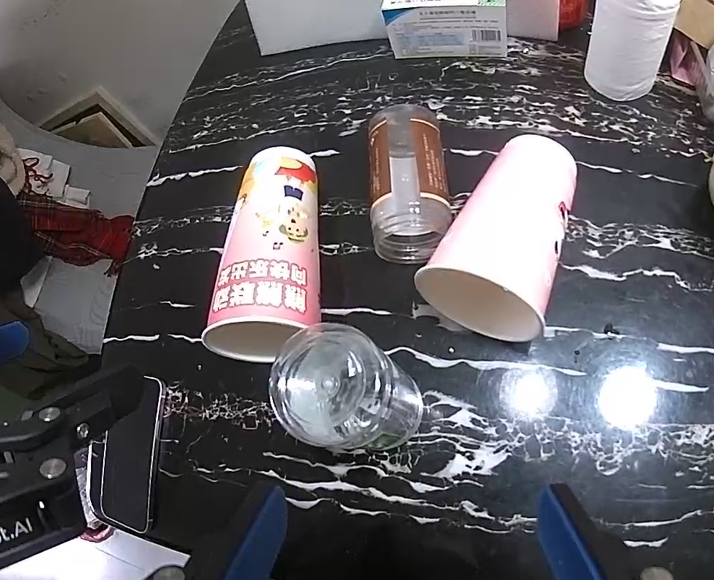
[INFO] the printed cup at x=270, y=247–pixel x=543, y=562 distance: 12 in.
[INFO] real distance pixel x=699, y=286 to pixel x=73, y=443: 16 in.
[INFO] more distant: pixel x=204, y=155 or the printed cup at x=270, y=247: Pixel x=204, y=155.
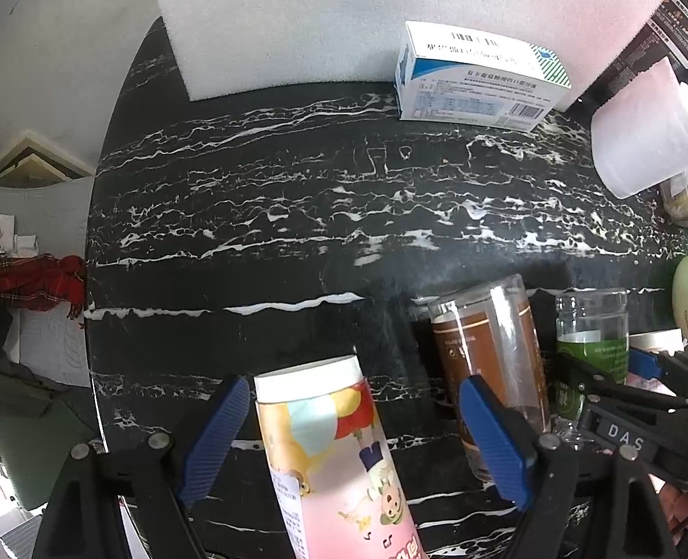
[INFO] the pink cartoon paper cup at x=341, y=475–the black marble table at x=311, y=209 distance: 7 in.
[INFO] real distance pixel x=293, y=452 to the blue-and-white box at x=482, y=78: 10 in.
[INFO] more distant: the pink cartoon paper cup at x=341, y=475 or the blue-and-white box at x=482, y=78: The blue-and-white box.
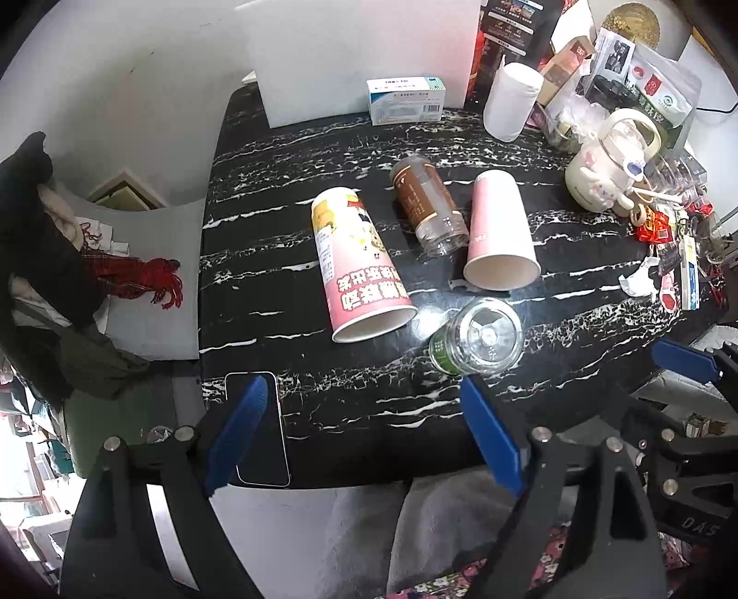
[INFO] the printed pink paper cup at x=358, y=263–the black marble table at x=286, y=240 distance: 6 in.
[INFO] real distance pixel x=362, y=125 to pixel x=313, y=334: 14 in.
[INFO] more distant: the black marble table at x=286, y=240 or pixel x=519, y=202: The black marble table at x=286, y=240.
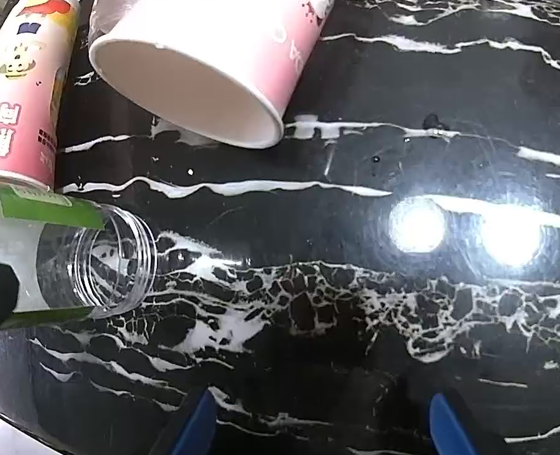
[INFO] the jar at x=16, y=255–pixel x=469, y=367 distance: 7 in.
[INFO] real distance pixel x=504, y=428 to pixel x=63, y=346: 10 in.
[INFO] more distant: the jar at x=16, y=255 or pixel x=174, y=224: Pixel x=174, y=224.
